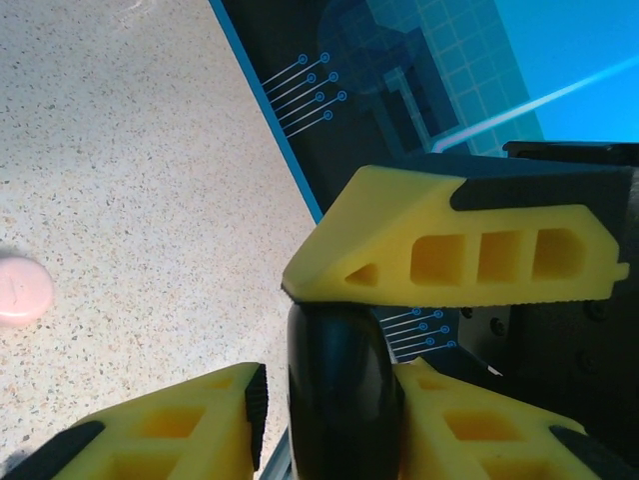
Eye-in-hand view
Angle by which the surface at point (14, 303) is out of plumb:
86°
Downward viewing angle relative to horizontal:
26°
